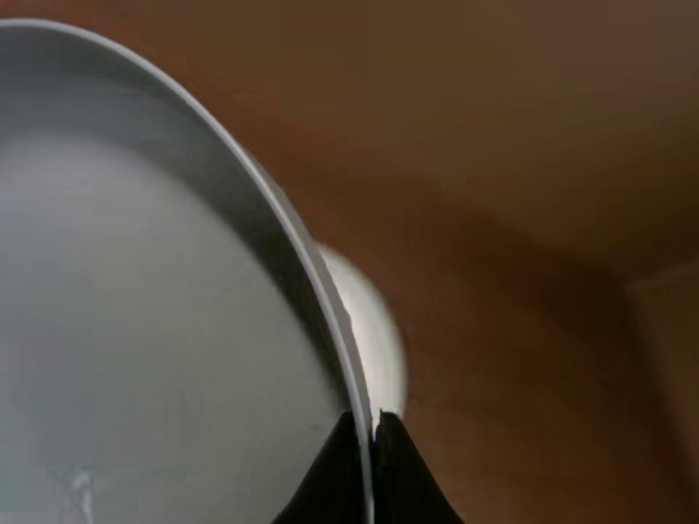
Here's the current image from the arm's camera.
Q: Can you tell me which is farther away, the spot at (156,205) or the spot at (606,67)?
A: The spot at (606,67)
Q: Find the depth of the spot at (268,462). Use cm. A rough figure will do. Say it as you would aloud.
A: Twelve centimetres
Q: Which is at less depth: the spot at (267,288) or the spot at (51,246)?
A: The spot at (267,288)
